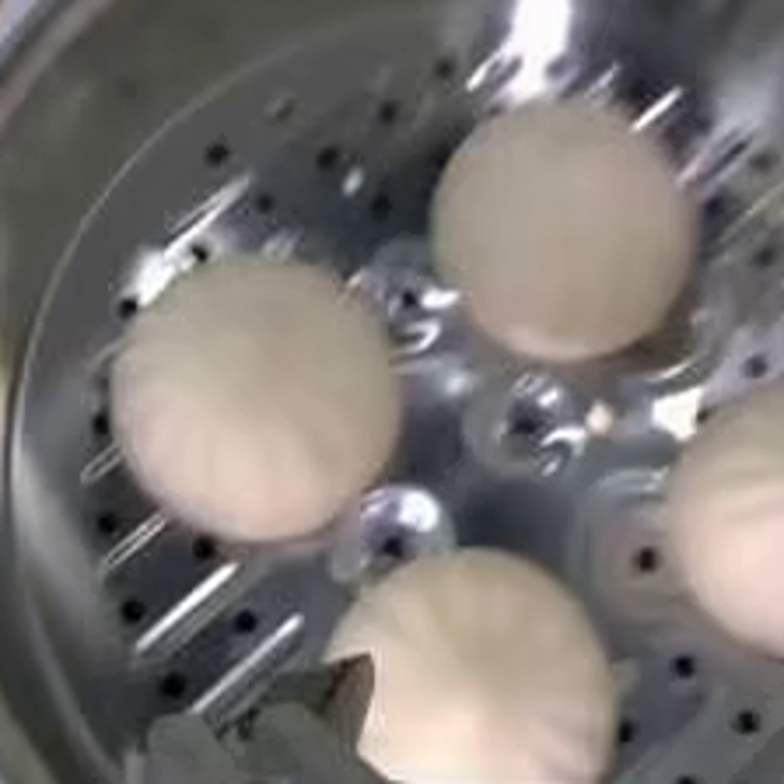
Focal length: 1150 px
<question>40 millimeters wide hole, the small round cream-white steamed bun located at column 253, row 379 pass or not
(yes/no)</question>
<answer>no</answer>
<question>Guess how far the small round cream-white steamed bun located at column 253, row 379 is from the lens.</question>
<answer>28.6 centimeters.</answer>
